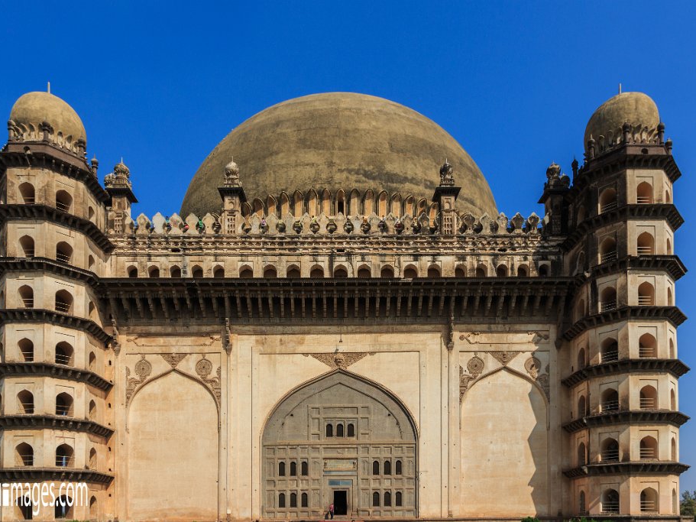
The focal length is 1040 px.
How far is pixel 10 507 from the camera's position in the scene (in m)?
28.0

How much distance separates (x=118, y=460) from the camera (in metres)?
31.1

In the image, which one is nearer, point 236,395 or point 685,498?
point 236,395

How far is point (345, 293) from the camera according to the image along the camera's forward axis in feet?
104

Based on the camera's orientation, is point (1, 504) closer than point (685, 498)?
Yes

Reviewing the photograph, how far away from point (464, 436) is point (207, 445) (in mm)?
7791

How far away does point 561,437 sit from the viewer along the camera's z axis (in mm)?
31430

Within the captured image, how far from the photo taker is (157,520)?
101 feet

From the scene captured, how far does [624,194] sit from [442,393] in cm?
805

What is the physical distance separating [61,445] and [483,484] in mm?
12373

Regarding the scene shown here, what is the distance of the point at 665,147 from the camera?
30.8 m

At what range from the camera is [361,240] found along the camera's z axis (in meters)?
32.6

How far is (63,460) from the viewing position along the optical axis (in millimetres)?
29399

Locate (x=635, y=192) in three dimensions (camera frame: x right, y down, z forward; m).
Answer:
(8.45, -2.02, 30.59)

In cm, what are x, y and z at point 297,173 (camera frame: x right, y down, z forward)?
(-182, -314, 3733)

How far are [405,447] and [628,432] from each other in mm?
6672

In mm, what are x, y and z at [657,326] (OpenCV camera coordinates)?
(8835, 1876, 29690)

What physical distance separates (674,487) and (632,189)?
8.60m

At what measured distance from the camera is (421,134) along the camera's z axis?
39626 mm

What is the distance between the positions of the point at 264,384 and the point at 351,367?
2.70 meters
